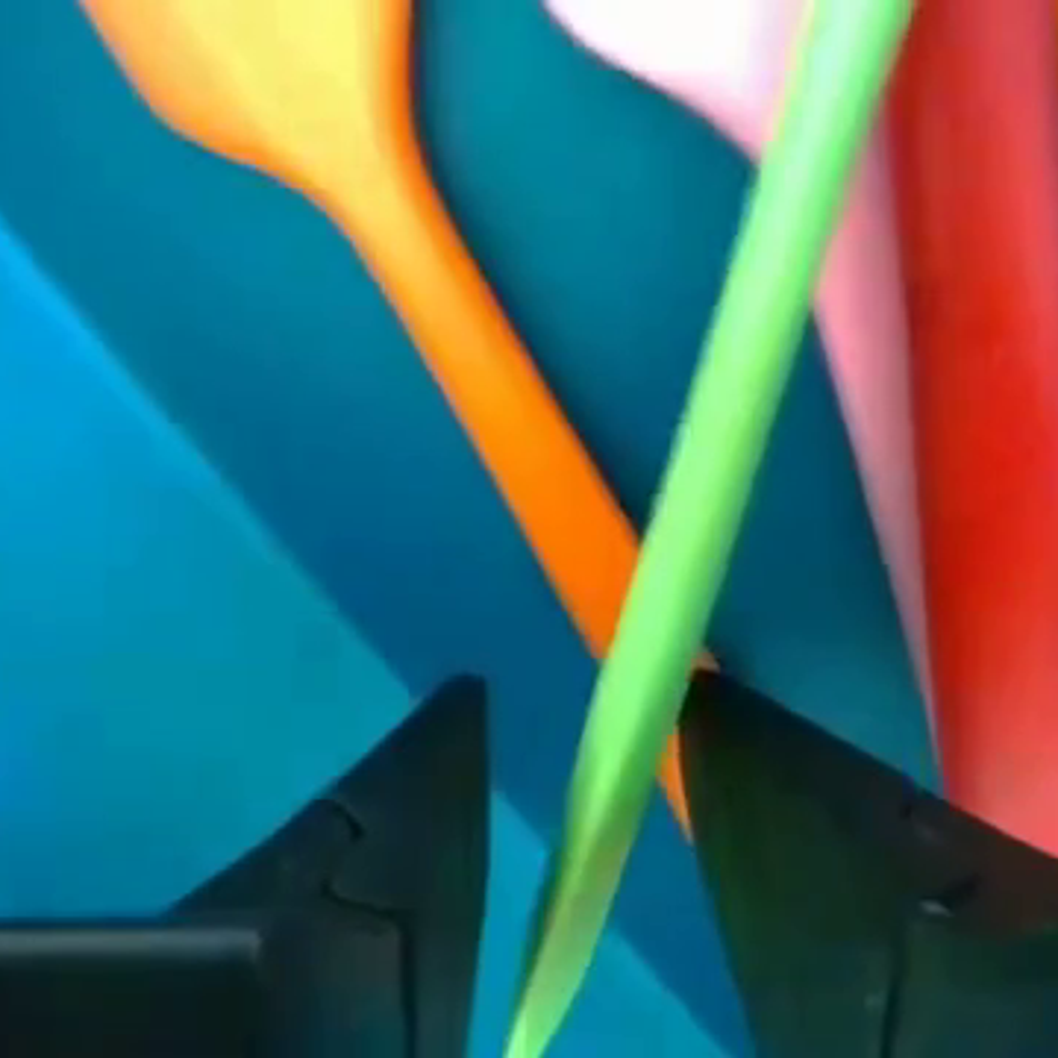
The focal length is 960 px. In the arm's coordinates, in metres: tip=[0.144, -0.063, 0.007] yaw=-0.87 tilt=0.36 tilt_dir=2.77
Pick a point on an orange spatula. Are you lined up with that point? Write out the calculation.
Orange spatula: at (418, 265)
Spot straight below the gripper: (601, 637)
Gap right in the image ≈ -0.025 m
Gap up in the image ≈ 0.043 m
Image right, in the arm's axes = (cos(yaw), sin(yaw)) = (cos(-0.87), sin(-0.87)) = (0.645, -0.764)
Image up, in the arm's axes = (-sin(yaw), cos(yaw)) = (0.764, 0.645)
Move = gap right × image right + gap up × image up = -0.025 × (0.645, -0.764) + 0.043 × (0.764, 0.645) = (0.017, 0.047) m
Goal = tip + move = (0.144, -0.063) + (0.017, 0.047) = (0.161, -0.016) m
Length of the move = √(0.017² + 0.047²) = 0.050 m
Lined up (within 0.02 m)? 0.050 ≥ 0.02, so no
